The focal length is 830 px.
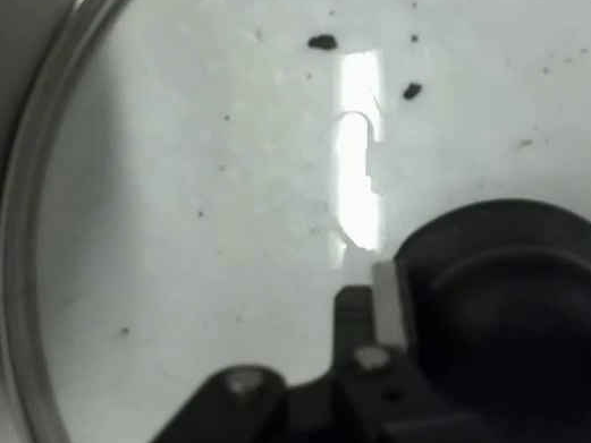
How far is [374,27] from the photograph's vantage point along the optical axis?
0.20 meters

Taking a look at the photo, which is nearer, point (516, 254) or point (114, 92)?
point (516, 254)

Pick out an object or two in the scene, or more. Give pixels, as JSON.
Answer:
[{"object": "clear glass lid", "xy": [226, 152]}]

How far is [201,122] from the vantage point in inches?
8.38

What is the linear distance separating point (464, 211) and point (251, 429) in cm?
8.7

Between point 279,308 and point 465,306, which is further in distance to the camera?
point 279,308

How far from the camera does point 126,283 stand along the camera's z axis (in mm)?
222

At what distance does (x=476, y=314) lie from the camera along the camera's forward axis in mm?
156

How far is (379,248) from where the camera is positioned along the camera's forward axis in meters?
0.21

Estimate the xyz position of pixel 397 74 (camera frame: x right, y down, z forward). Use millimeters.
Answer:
(25, -36, 204)

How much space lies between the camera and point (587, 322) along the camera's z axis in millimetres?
154

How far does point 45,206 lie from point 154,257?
0.102 feet

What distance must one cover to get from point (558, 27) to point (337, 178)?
65 mm

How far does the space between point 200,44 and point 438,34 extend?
2.33 inches

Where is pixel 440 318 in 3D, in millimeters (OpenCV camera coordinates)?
(28, 19, 159)

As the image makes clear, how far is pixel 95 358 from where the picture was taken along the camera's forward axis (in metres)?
0.23

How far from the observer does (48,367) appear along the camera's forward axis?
229 mm
